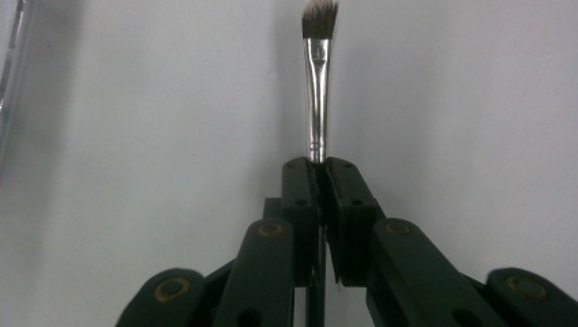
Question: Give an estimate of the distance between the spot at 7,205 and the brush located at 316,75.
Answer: About 4.7 inches.

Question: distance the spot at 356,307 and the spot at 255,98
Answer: About 3.5 inches.

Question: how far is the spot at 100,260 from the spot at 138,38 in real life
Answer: About 3.3 inches.

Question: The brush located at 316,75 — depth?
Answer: About 4.0 inches.

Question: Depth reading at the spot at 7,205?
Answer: About 4.2 inches.

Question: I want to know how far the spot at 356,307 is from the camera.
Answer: About 4.5 inches.

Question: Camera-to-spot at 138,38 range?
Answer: About 4.1 inches.

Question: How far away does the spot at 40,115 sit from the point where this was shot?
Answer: About 4.1 inches.

